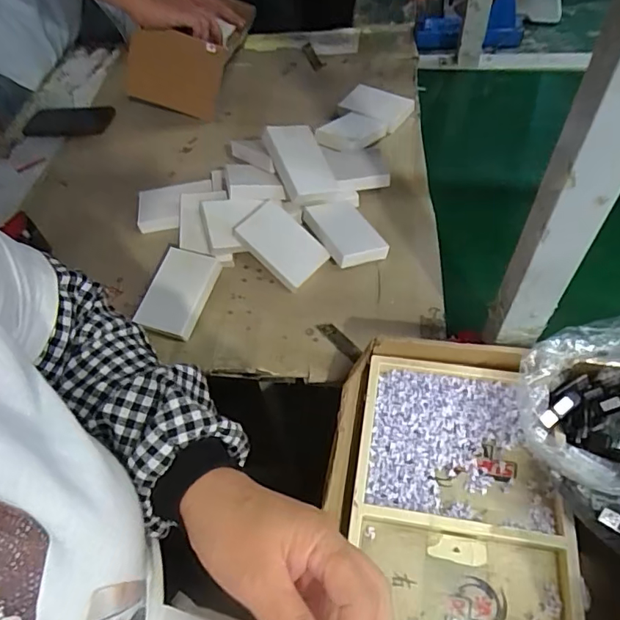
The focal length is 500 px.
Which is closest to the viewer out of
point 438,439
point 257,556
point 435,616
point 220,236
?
point 257,556

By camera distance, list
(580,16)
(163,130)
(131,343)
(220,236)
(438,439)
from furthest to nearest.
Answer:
(580,16) → (163,130) → (220,236) → (438,439) → (131,343)

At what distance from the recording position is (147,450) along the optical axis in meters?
0.271

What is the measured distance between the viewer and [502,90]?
945mm

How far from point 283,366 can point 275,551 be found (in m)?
0.347

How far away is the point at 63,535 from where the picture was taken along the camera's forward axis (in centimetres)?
21.3

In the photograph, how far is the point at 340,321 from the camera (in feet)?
2.037

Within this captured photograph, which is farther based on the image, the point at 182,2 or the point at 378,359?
the point at 182,2

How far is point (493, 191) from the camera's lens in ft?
2.606

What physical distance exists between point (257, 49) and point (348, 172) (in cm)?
48.6

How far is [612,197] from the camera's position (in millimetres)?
354

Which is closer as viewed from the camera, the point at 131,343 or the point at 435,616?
the point at 131,343

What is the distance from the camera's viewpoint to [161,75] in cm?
95.1

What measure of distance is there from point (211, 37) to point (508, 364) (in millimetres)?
706

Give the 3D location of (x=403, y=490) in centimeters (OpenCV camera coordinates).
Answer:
(8.9, 17.3, 47.7)

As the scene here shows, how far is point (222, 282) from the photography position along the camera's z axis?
68.3 centimetres

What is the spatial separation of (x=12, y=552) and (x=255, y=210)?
0.528m

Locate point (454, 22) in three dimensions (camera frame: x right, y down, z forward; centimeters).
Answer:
(27.8, -55.3, 96.1)

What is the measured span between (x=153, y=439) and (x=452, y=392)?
345 millimetres

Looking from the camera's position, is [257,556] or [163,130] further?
[163,130]

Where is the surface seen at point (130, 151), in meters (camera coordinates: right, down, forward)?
(-0.317, -0.279, 0.889)

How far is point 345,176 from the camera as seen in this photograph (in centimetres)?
72.7

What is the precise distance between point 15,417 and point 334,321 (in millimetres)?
430
